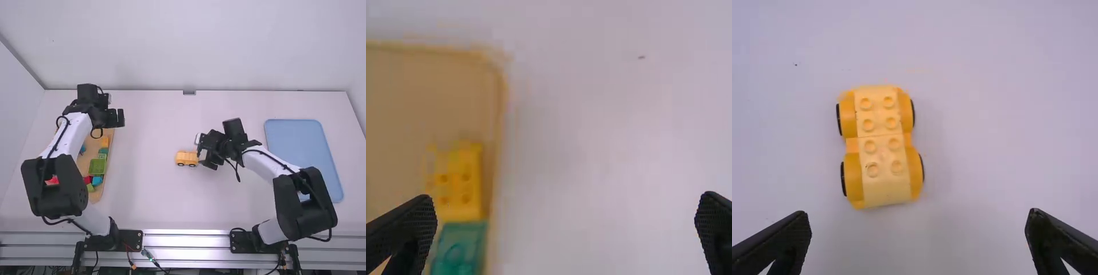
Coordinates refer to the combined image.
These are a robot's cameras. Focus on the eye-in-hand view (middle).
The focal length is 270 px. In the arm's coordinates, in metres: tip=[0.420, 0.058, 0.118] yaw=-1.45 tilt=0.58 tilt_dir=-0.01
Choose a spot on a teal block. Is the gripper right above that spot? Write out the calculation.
Teal block: pixel (458, 247)
Where the gripper would land: (552, 169)
Error right in the image: about -0.073 m
Error up in the image: about -0.057 m
Image right, in the arm's axes = (cos(yaw), sin(yaw)) = (cos(-1.45), sin(-1.45)) = (0.121, -0.993)
Image up, in the arm's axes = (-sin(yaw), cos(yaw)) = (0.993, 0.121)
Move = error right * image right + error up * image up = -0.073 * (0.121, -0.993) + (-0.057) * (0.993, 0.121) = (-0.065, 0.066) m
New position = tip + move = (0.420, 0.058) + (-0.065, 0.066) = (0.355, 0.124) m
Length of the move = sqrt((-0.065)^2 + 0.066^2) = 0.093 m
Lined up (within 0.02 m)? 0.093 >= 0.02, so no
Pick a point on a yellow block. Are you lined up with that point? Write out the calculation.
Yellow block: pixel (462, 180)
Where the gripper would land: (552, 169)
Error right in the image: about -0.071 m
Error up in the image: about -0.005 m
Image right, in the arm's axes = (cos(yaw), sin(yaw)) = (cos(-1.45), sin(-1.45)) = (0.121, -0.993)
Image up, in the arm's axes = (-sin(yaw), cos(yaw)) = (0.993, 0.121)
Move = error right * image right + error up * image up = -0.071 * (0.121, -0.993) + (-0.005) * (0.993, 0.121) = (-0.014, 0.070) m
New position = tip + move = (0.420, 0.058) + (-0.014, 0.070) = (0.406, 0.128) m
Length of the move = sqrt((-0.014)^2 + 0.070^2) = 0.071 m
Lined up (within 0.02 m)? 0.071 >= 0.02, so no
